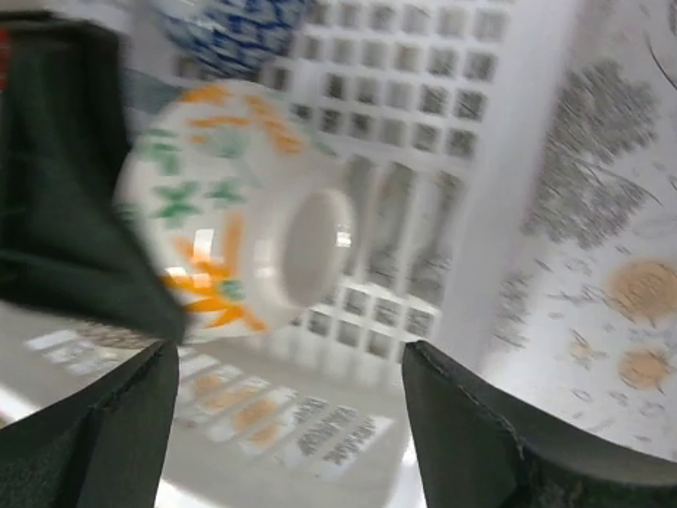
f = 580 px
Let me know the depth of the point at (507,397). (in millimeters)
Answer: Roughly 109mm.
Q: distance between the point at (629,157) and the point at (507,397) in millimeters?
Answer: Roughly 221mm.
From where the camera is, is the point at (557,444) the more distant one compared to the point at (137,28)? Write 1 for yes and 0 for no.
Answer: 0
